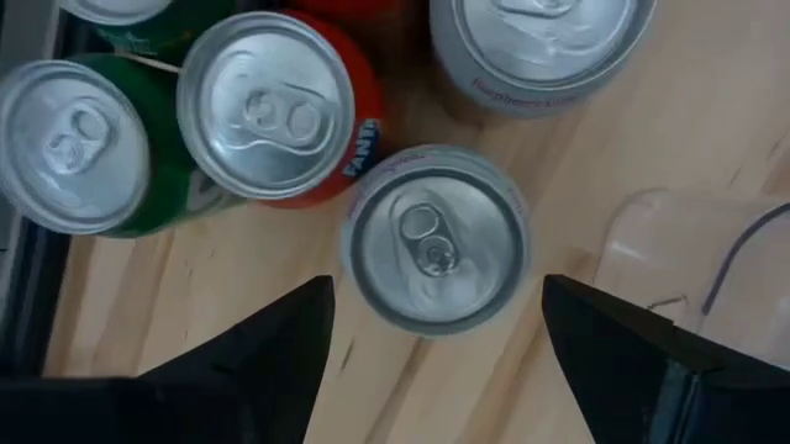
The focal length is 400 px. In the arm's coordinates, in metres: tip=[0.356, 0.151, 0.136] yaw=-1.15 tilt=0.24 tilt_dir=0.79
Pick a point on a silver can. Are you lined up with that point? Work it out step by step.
Silver can: at (435, 230)
Spot straight below the gripper: (434, 280)
Error right in the image ~ 0.000 m
Error up in the image ~ 0.017 m
Image right, in the arm's axes = (cos(yaw), sin(yaw)) = (cos(-1.15), sin(-1.15)) = (0.408, -0.913)
Image up, in the arm's axes = (-sin(yaw), cos(yaw)) = (0.913, 0.408)
Move = error right * image right + error up * image up = 0.000 * (0.408, -0.913) + 0.017 * (0.913, 0.408) = (0.016, 0.007) m
Goal = tip + move = (0.356, 0.151) + (0.016, 0.007) = (0.372, 0.158) m
Length of the move = sqrt(0.016**2 + 0.007**2) = 0.017 m
Lined up (within 0.02 m)? 0.017 < 0.02, so yes
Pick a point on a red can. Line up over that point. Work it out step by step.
Red can: at (280, 102)
Spot straight below the gripper: (434, 280)
Error right in the image ~ -0.046 m
Error up in the image ~ 0.054 m
Image right, in the arm's axes = (cos(yaw), sin(yaw)) = (cos(-1.15), sin(-1.15)) = (0.408, -0.913)
Image up, in the arm's axes = (-sin(yaw), cos(yaw)) = (0.913, 0.408)
Move = error right * image right + error up * image up = -0.046 * (0.408, -0.913) + 0.054 * (0.913, 0.408) = (0.031, 0.064) m
Goal = tip + move = (0.356, 0.151) + (0.031, 0.064) = (0.387, 0.215) m
Length of the move = sqrt(0.031**2 + 0.064**2) = 0.071 m
Lined up before moving (within 0.02 m)? 0.071 >= 0.02, so no
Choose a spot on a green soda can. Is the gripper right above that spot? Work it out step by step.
Green soda can: at (103, 176)
Spot straight below the gripper: (434, 280)
Error right in the image ~ -0.107 m
Error up in the image ~ 0.033 m
Image right, in the arm's axes = (cos(yaw), sin(yaw)) = (cos(-1.15), sin(-1.15)) = (0.408, -0.913)
Image up, in the arm's axes = (-sin(yaw), cos(yaw)) = (0.913, 0.408)
Move = error right * image right + error up * image up = -0.107 * (0.408, -0.913) + 0.033 * (0.913, 0.408) = (-0.014, 0.111) m
Goal = tip + move = (0.356, 0.151) + (-0.014, 0.111) = (0.342, 0.262) m
Length of the move = sqrt((-0.014)**2 + 0.111**2) = 0.112 m
Lined up (within 0.02 m)? 0.112 >= 0.02, so no
